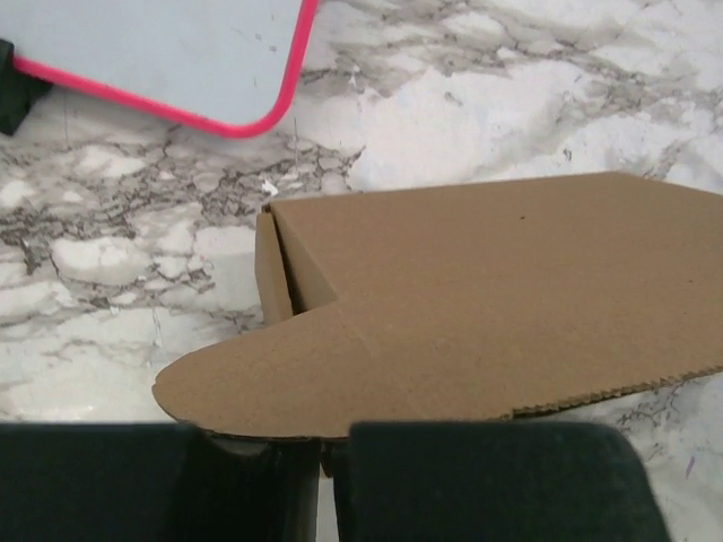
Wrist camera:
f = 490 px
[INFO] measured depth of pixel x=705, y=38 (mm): 381
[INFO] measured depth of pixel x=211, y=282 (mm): 220
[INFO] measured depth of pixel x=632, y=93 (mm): 338
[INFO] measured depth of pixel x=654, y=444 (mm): 250
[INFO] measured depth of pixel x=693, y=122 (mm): 344
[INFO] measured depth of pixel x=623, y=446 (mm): 34
